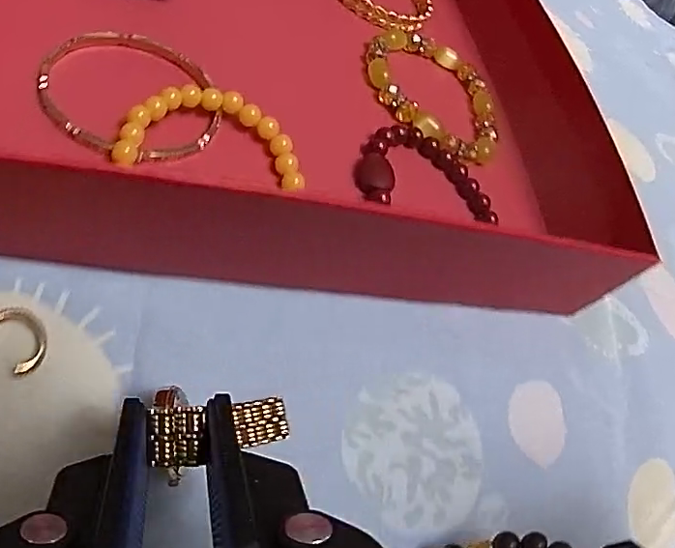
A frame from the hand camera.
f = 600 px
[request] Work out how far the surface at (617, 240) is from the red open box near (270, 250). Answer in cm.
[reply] 14.5 cm.
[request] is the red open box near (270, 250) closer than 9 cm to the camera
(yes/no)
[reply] No.
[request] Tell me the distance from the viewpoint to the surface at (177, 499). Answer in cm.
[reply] 13.7 cm.
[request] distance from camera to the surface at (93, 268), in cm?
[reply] 15.2 cm.
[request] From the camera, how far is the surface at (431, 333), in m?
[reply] 0.198 m.
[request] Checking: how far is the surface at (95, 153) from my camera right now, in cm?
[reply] 16.7 cm.
